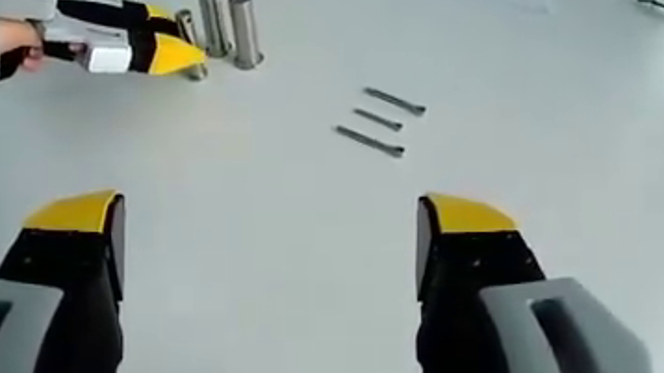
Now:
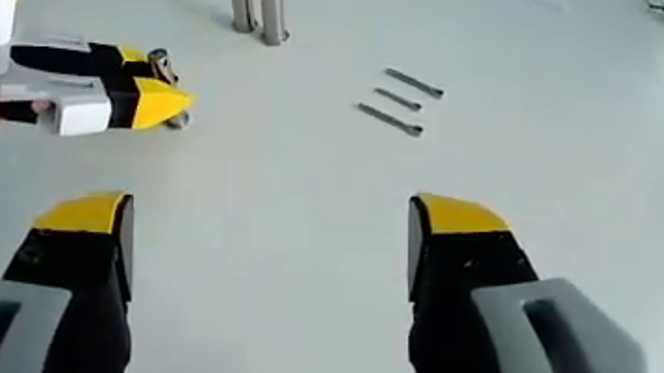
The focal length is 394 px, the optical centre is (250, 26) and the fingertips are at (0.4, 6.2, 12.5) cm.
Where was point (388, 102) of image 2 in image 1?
[367, 123]
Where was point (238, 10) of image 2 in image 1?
[210, 34]
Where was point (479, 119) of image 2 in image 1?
[463, 133]
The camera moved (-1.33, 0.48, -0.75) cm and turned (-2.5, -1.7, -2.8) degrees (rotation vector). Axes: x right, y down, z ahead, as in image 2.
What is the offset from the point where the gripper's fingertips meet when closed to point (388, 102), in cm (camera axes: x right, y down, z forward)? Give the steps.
Same point in image 1: (367, 123)
Lens distortion: too large to triangulate
Depth ≈ 27.8 cm
Right of the camera ≈ 10.3 cm
Down from the camera ≈ 5.7 cm
Offset = (right, down, depth) - fingertips = (10.3, 5.7, 27.8) - (0.4, 6.2, 12.5) = (9.9, -0.5, 15.3) cm
Is that point where the fingertips would close? no
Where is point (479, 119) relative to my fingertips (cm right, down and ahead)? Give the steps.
Same point in image 1: (463, 133)
Lens distortion: too large to triangulate
Depth ≈ 24.9 cm
Right of the camera ≈ 16.9 cm
Down from the camera ≈ 6.9 cm
Offset = (right, down, depth) - fingertips = (16.9, 6.9, 24.9) - (0.4, 6.2, 12.5) = (16.5, 0.7, 12.4) cm
Is that point where the fingertips would close? no
